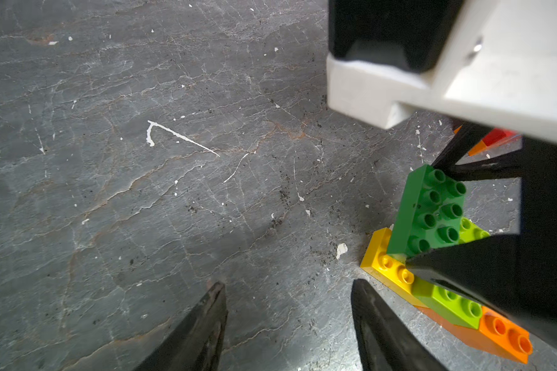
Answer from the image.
The lateral offset of the green lego brick at [429, 214] from the gripper fingertips is 9 cm right.
In the wrist camera view, aligning the jaws with the orange brick at [498, 338] takes a move of 13 cm right and 6 cm down.
